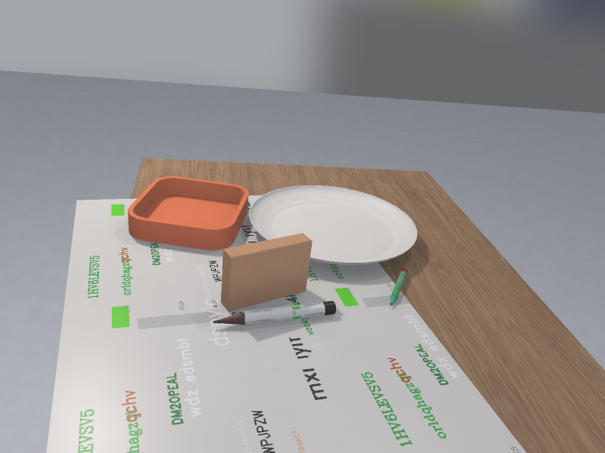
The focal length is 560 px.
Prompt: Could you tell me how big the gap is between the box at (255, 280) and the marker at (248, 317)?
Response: 0.7 in

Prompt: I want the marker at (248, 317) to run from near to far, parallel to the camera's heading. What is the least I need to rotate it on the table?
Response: 68°

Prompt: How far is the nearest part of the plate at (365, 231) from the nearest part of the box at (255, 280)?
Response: 1.1 in

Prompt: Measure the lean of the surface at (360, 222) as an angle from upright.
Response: 90°

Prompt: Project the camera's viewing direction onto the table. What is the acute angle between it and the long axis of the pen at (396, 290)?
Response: 17°

